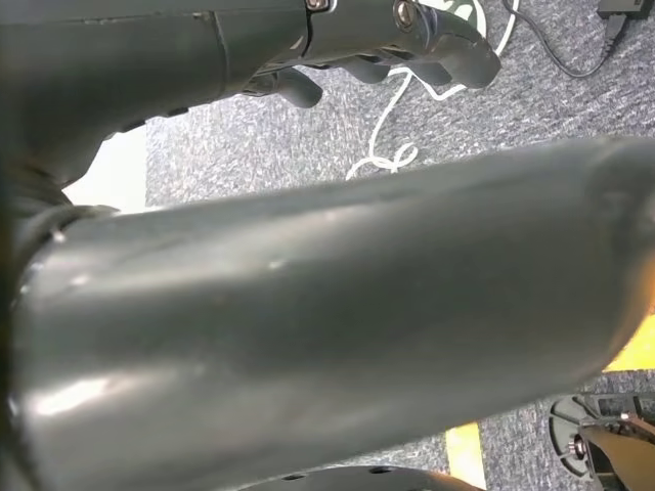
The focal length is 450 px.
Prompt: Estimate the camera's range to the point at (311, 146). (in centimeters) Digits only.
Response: 83.1

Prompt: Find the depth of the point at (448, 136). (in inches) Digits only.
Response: 24.5

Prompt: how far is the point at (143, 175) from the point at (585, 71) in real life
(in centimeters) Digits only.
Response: 117.7

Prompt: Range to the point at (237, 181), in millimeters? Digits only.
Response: 993

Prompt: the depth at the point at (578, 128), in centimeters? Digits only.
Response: 49.6

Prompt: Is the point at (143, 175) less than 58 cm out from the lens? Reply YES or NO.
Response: NO

